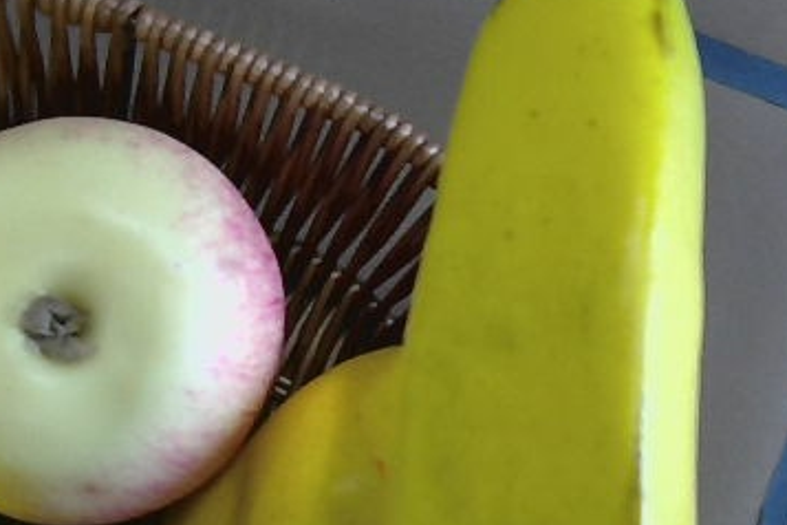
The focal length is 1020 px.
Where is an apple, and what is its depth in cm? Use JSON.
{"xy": [73, 298], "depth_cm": 17.7}
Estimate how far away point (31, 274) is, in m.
0.18
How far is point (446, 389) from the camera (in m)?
0.12
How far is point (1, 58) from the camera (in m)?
0.22
